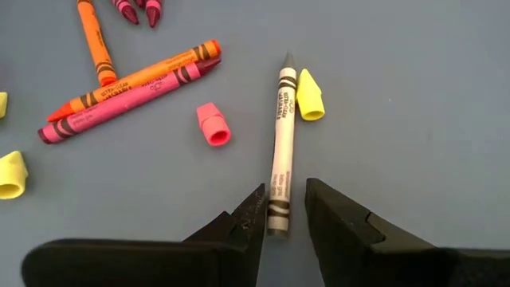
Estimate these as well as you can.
Query: how wide the pink cap near (x=213, y=125) is?
Result: 1 cm
Query: how wide the yellow cap near (x=310, y=95) is?
Result: 1 cm
Query: The magenta crayon near (x=128, y=99) to the orange crayon near (x=136, y=76), how far?
Result: 1 cm
Query: Next, the distance between the white crayon near (x=280, y=151) and the yellow cap near (x=310, y=95).
Result: 3 cm
